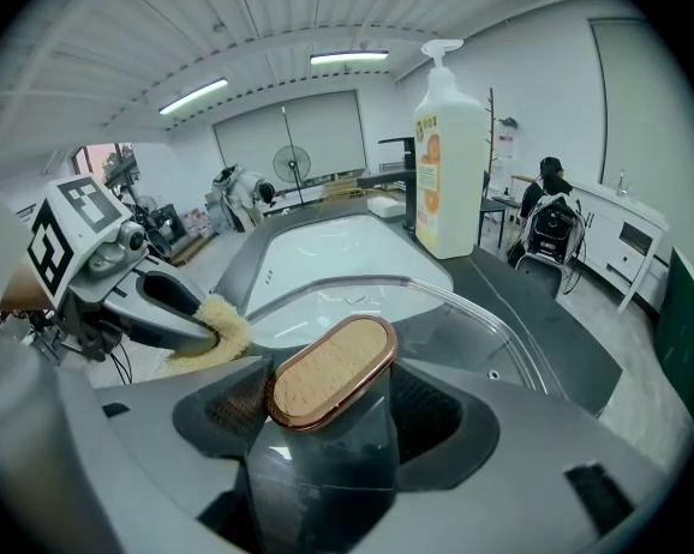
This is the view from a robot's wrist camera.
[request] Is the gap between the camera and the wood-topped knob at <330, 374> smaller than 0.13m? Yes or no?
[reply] Yes
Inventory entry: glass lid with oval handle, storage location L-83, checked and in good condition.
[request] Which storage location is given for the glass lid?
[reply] L-83
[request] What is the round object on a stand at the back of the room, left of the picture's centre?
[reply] It is a standing electric fan.
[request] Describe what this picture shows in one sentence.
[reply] A fisheye view shows a gripper holding the handle of a clear lid near a white sink, with another gripper holding a yellowish sponge and a person sitting in the background.
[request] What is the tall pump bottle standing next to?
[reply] It is standing on the dark countertop next to the white sink.
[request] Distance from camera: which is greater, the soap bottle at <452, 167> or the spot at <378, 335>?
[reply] The soap bottle at <452, 167>
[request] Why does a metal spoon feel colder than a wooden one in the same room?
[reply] Metal conducts heat away from your hand faster than wood does.
